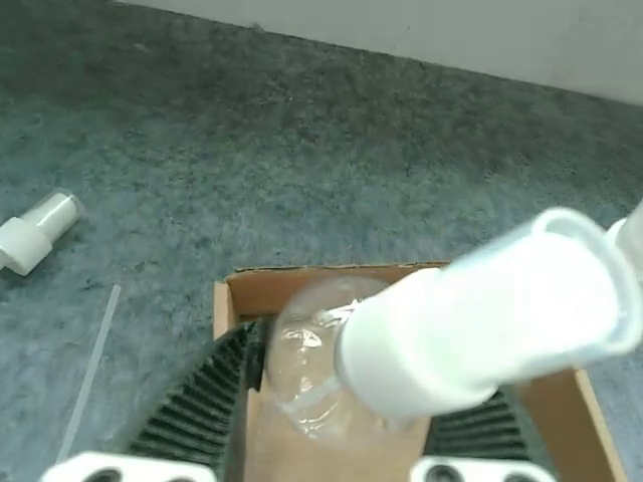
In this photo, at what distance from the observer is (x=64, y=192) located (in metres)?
0.22

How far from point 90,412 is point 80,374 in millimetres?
17

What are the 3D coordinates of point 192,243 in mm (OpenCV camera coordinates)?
(-74, 1, 239)

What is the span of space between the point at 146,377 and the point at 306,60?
235mm

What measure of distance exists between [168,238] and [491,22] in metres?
0.26

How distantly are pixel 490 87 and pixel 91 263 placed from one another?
299mm

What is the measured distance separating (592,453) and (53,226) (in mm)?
256

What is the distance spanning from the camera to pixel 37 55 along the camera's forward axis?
283 mm

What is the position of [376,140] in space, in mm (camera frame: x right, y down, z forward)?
(29, -67, 299)

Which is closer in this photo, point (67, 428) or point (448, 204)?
point (67, 428)

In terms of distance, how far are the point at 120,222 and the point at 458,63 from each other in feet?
0.87

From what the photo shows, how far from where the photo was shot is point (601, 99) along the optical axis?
1.204ft

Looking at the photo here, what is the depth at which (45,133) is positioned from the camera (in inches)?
10.08

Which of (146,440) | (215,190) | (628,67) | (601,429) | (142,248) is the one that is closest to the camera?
(146,440)

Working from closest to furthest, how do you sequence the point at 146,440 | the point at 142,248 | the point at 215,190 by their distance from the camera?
the point at 146,440 → the point at 142,248 → the point at 215,190

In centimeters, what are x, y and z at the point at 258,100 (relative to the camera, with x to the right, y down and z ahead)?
(-4.9, -9.2, 29.7)

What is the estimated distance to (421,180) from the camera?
28.9cm

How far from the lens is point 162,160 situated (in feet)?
0.86

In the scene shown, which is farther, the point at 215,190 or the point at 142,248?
the point at 215,190

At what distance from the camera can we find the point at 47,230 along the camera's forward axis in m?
0.21

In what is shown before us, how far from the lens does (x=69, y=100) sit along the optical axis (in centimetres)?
27.0

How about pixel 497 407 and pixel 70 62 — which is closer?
pixel 497 407

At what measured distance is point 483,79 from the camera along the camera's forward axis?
1.152 ft
